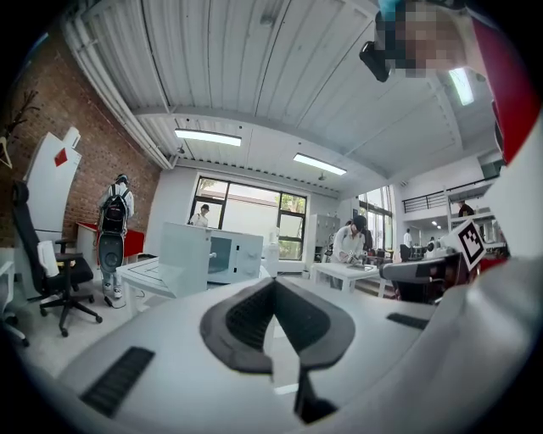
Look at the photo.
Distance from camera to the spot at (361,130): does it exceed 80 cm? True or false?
true
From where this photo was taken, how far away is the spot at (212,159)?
Around 304 cm.
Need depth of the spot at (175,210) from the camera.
286 cm, roughly.
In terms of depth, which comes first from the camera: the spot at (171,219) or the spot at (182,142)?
The spot at (182,142), I think.
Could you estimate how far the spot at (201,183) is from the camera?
The camera is 335 cm from the spot at (201,183).
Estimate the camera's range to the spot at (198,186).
That's 332 cm.
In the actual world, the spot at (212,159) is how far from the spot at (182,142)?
About 87 cm apart.
